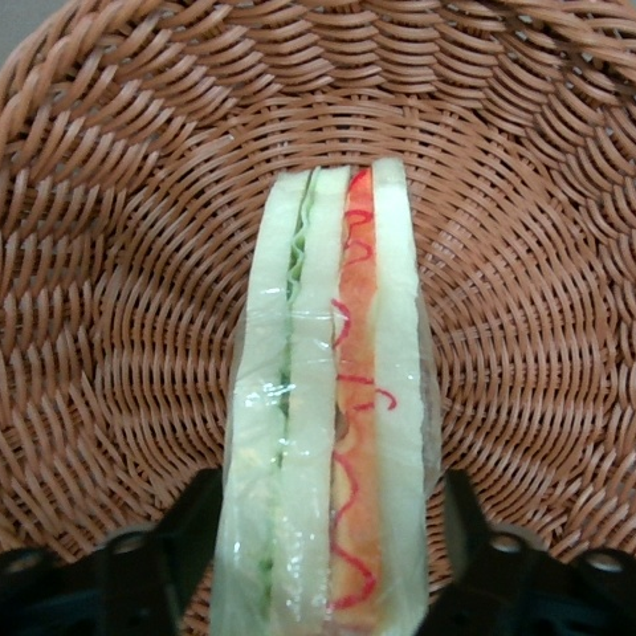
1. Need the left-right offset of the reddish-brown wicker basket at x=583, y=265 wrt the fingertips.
9.5 centimeters right
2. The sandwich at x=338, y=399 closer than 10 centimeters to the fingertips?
Yes
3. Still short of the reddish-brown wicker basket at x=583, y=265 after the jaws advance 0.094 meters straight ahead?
No
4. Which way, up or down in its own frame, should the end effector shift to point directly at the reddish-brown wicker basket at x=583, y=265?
Up
